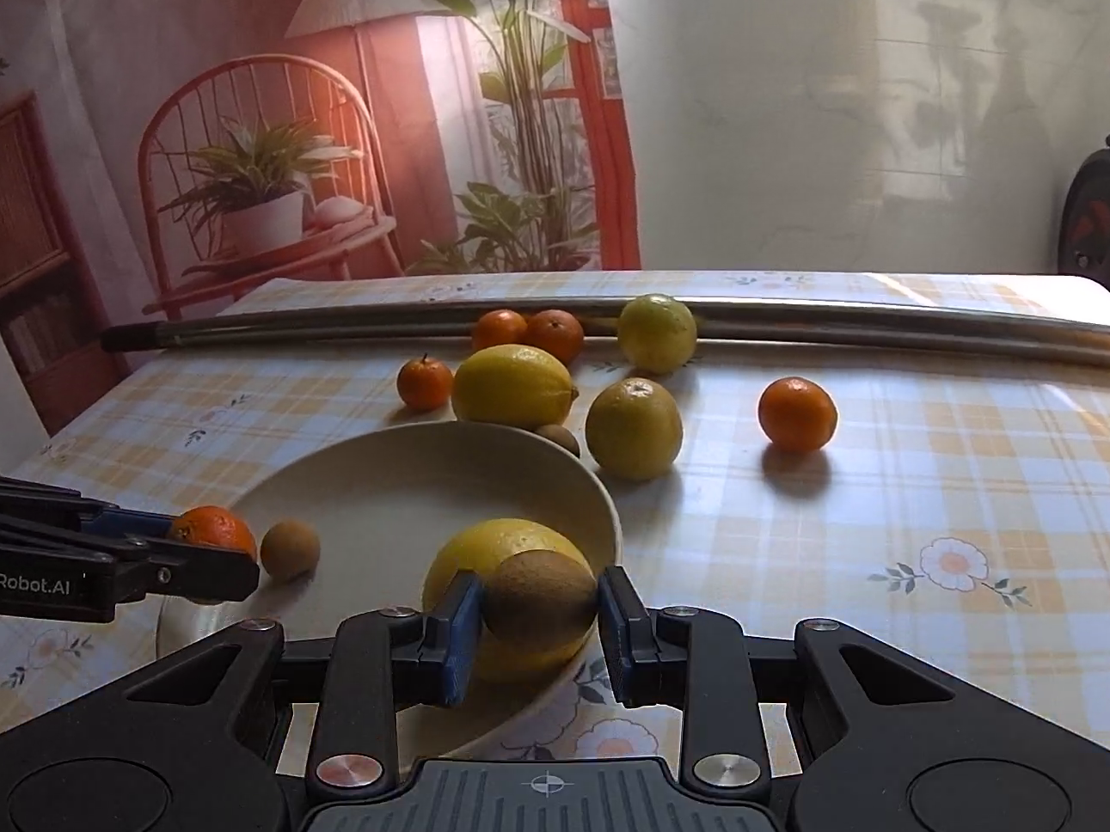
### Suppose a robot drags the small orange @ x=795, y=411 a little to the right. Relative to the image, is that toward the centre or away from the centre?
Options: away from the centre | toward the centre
away from the centre

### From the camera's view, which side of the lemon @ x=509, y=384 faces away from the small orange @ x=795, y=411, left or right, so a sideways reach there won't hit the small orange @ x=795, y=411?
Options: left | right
left

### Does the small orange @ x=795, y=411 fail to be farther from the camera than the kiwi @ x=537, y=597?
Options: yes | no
no

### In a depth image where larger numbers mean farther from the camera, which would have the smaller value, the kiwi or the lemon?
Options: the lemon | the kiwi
the kiwi

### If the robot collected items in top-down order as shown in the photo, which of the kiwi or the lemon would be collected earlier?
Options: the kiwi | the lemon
the lemon

